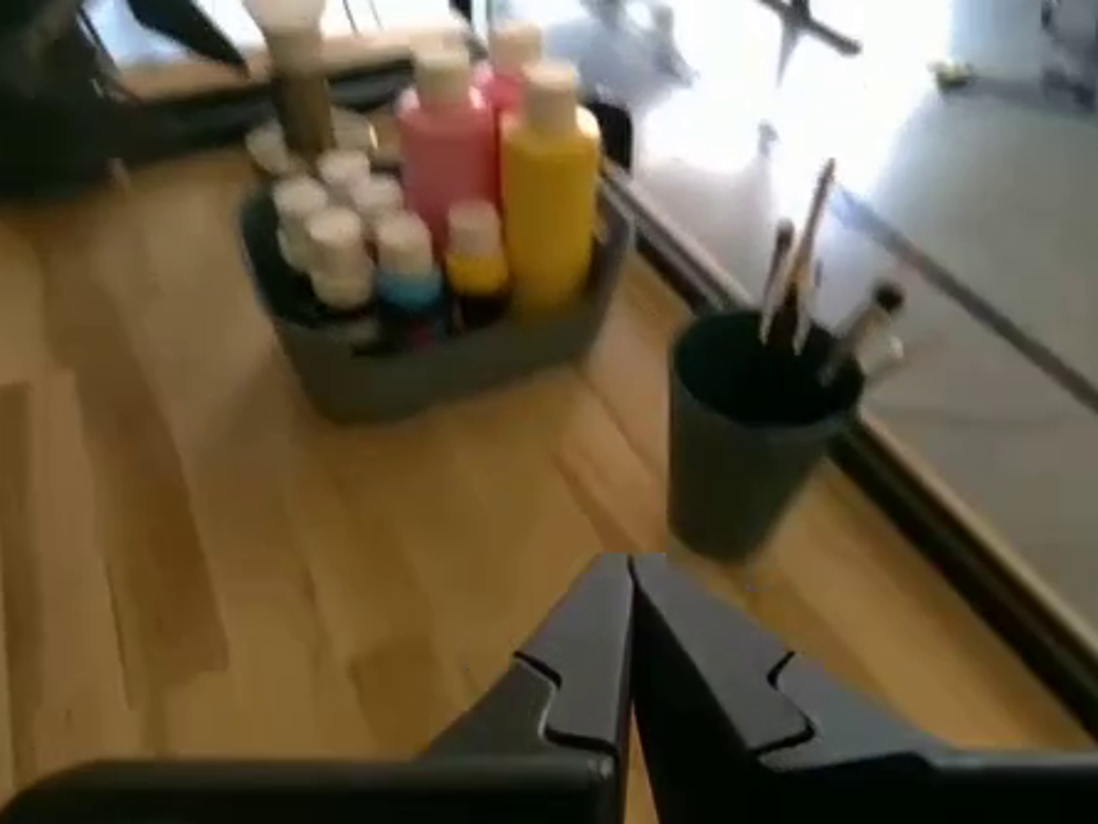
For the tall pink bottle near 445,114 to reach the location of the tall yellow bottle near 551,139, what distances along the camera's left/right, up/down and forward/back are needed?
Right: 53 mm; down: 16 mm; back: 10 mm.
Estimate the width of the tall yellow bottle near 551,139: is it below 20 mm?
No.
